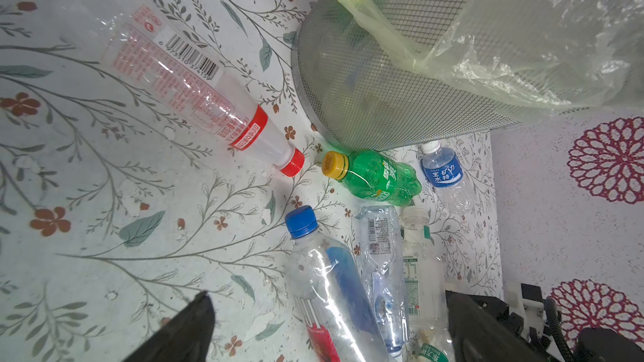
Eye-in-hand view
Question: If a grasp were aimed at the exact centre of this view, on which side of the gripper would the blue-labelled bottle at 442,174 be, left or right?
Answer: right

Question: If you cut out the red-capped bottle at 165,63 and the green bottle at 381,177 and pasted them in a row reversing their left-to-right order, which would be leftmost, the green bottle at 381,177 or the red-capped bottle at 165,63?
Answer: the green bottle

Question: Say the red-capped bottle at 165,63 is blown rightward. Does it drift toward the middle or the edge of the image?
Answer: the middle

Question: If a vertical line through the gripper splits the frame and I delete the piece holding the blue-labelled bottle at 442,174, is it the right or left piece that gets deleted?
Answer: right

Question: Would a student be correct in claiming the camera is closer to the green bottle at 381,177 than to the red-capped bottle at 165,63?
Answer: no

